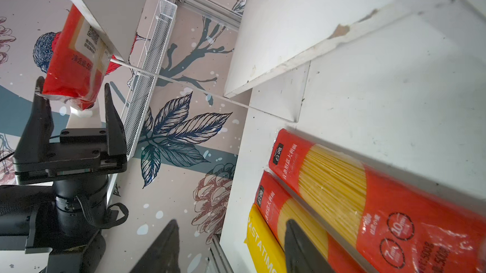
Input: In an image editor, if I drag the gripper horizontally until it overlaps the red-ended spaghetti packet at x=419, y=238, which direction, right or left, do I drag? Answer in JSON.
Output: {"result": "right"}
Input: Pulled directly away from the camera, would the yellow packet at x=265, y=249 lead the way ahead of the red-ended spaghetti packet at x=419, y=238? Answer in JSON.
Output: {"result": "yes"}
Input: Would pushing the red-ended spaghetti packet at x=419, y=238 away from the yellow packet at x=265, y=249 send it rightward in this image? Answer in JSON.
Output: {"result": "yes"}
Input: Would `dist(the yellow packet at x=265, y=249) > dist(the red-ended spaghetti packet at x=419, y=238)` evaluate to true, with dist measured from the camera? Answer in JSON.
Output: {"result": "yes"}
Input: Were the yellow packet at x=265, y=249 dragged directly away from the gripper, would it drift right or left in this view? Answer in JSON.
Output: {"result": "right"}
